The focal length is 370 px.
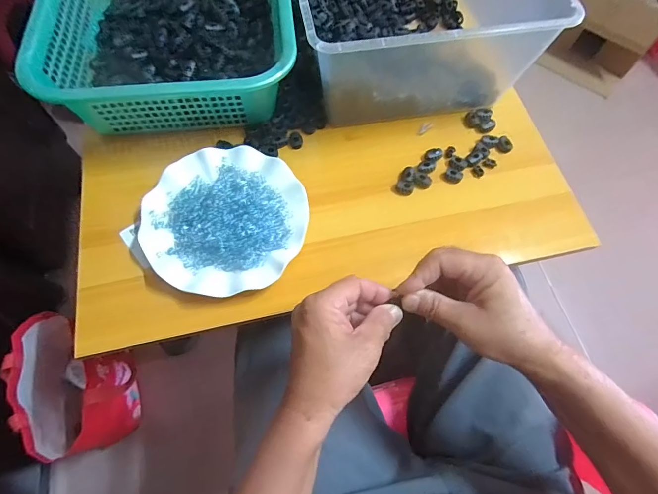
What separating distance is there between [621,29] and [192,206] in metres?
1.37

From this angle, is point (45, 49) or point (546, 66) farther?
point (546, 66)

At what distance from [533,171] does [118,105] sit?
0.50 meters

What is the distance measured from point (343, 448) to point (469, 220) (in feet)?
0.99

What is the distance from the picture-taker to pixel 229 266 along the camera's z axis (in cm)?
40.7

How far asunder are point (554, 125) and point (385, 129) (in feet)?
3.78

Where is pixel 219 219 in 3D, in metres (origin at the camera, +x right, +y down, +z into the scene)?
(-0.121, -0.030, 0.412)

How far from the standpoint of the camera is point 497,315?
0.965 feet

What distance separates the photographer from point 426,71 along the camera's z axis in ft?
1.73

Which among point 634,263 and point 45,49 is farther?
point 634,263

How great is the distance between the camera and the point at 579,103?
4.208ft

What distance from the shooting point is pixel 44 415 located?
0.67 meters

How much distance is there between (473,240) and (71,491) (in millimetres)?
922

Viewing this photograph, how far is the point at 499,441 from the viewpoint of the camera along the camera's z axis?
0.41 meters

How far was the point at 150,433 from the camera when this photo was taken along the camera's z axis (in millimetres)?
797

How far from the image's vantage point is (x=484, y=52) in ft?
1.75

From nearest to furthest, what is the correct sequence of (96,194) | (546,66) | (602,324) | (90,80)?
1. (96,194)
2. (90,80)
3. (546,66)
4. (602,324)

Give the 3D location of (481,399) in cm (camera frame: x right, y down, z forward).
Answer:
(18.1, 18.0, 44.4)

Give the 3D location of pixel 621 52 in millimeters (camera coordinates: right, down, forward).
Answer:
(913, -607, 1168)

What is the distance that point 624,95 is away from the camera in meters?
1.22

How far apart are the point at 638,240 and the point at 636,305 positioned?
9.41 inches

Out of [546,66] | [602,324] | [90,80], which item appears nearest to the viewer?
[90,80]

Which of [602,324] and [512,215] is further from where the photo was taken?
[602,324]
